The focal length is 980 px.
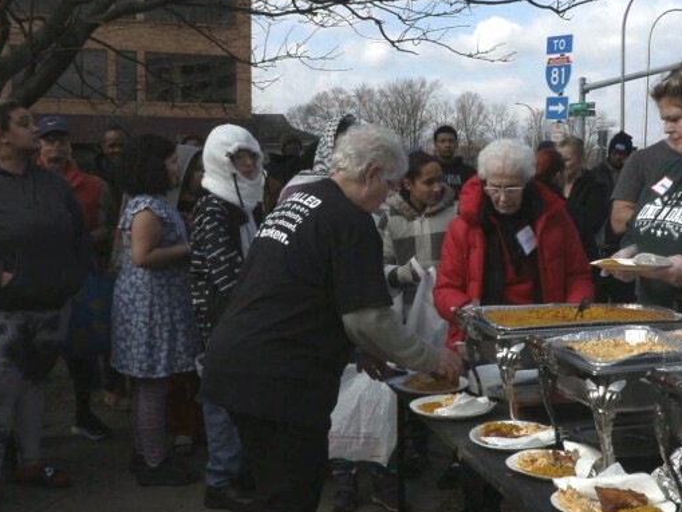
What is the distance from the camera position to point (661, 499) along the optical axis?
6.08 feet

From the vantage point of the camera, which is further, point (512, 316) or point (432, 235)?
point (432, 235)

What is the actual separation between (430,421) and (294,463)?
1.38 ft

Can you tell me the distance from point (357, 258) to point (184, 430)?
2.84m

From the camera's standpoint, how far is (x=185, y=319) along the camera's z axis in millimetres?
4689

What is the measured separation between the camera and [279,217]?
2.88 metres

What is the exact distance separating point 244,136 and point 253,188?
240 millimetres

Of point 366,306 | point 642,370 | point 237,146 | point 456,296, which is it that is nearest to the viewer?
point 642,370

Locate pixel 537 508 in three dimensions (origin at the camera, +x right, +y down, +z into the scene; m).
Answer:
(0.38, 0.49, 1.89)

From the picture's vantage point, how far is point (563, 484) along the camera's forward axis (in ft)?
6.42

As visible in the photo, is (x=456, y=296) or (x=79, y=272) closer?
(x=456, y=296)

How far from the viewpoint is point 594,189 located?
738cm

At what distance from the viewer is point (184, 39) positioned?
14.4 meters

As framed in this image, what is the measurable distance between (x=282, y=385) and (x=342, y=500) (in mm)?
1695

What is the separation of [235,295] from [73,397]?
12.8 ft

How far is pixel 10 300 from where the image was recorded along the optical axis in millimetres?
4284

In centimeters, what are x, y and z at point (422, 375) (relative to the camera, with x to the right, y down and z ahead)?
(27, 40, 326)

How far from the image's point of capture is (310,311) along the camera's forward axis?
279cm

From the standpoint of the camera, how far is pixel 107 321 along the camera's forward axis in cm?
561

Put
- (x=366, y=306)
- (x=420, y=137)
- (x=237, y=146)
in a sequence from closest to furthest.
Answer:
(x=366, y=306) → (x=237, y=146) → (x=420, y=137)

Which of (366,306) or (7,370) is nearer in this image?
(366,306)

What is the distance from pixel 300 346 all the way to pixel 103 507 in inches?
81.7

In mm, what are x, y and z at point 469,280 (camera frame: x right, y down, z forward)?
(493, 95, 3724)
